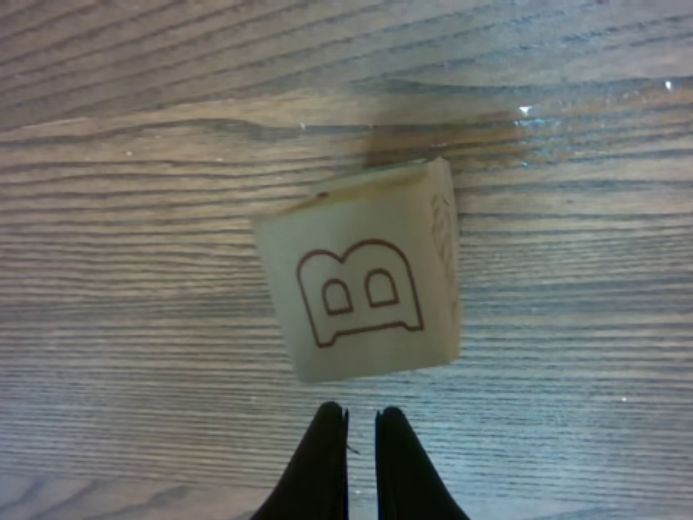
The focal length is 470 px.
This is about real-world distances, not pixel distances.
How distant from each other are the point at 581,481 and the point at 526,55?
15.5cm

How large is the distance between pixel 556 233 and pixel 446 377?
0.066 metres

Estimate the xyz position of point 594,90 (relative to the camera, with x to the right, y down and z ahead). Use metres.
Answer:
(0.077, -0.053, 0.139)

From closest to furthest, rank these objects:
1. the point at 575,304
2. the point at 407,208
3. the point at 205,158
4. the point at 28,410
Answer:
the point at 407,208
the point at 575,304
the point at 205,158
the point at 28,410

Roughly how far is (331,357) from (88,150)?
0.157m

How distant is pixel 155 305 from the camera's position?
199 millimetres

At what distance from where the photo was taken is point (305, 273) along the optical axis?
0.078 m

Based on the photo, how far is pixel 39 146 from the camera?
19.4 cm

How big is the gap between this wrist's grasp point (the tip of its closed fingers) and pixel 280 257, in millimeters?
42

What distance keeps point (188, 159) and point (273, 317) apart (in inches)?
2.67

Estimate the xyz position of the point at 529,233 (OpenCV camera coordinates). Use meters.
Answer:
(0.062, -0.009, 0.155)

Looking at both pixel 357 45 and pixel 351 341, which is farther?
pixel 357 45

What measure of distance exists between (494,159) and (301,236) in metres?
0.098

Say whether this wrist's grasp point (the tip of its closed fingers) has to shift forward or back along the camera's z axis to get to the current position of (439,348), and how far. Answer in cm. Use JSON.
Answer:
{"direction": "back", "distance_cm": 1.8}

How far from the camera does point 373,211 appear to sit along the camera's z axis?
0.241 feet

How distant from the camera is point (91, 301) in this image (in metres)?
0.206

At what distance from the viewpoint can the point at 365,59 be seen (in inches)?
6.07

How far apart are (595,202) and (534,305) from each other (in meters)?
0.040

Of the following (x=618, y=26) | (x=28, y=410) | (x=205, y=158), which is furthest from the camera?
(x=28, y=410)

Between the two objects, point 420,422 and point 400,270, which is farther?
point 420,422

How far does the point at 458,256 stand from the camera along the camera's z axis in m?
0.162

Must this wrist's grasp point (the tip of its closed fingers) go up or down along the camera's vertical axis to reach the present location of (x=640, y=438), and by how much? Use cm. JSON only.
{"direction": "down", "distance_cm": 3.0}

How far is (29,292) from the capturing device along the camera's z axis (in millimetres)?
213

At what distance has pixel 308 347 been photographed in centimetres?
8.2

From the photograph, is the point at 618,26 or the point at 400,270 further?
the point at 618,26

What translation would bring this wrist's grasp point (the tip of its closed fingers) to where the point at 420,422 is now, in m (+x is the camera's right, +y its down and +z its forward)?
(0.023, 0.029, 0.087)

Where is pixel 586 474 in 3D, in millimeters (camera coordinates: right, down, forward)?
(91, 81, 170)
